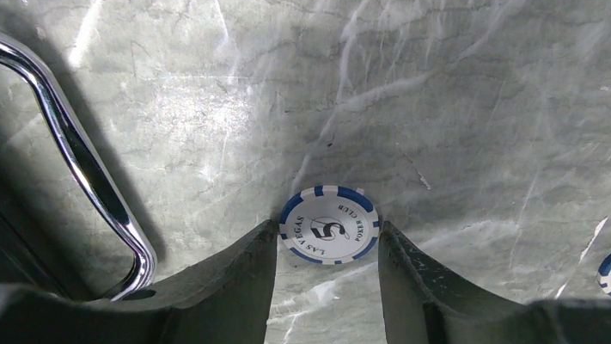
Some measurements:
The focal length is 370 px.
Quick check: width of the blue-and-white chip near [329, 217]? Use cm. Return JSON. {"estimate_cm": 3.9}
